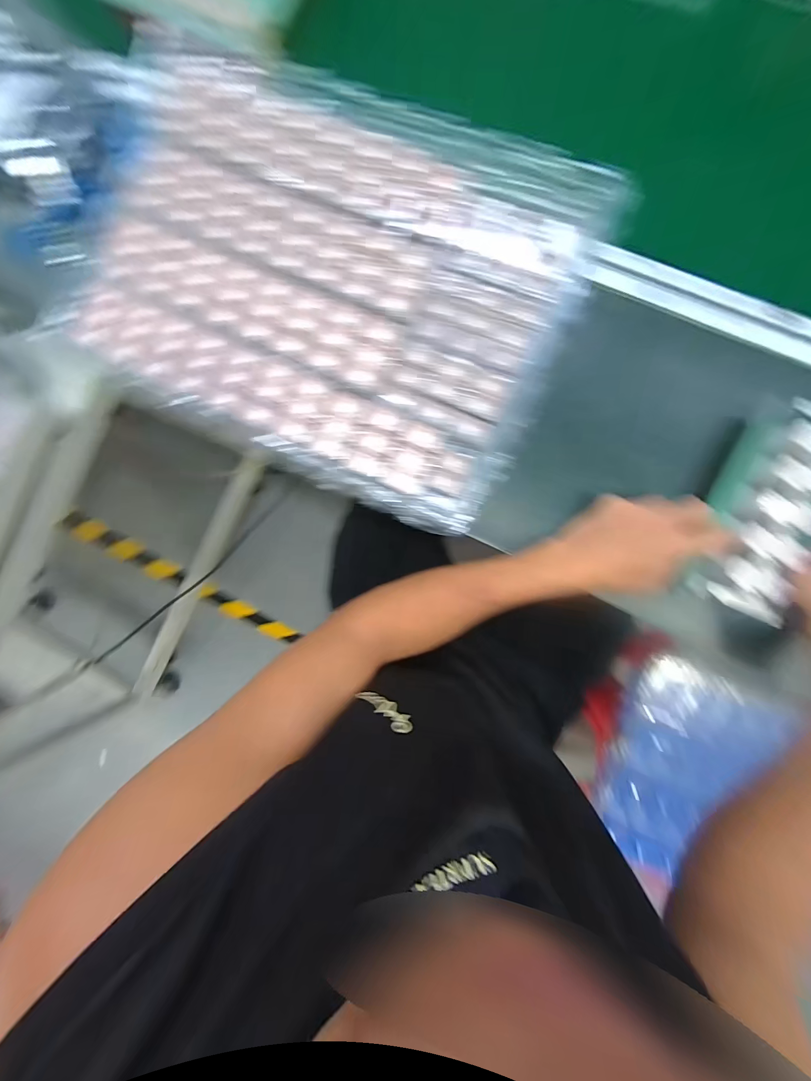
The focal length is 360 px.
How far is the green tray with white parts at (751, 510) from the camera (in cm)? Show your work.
Endpoints: (798, 399), (741, 615)
Physical span ≈ 20.4 cm
Apparent span = √((798 − 741)² + (615 − 399)²) = 223 px
Distance = focal length × physical span ÷ apparent span = 360 × 20.4 ÷ 223 = 32.9 cm
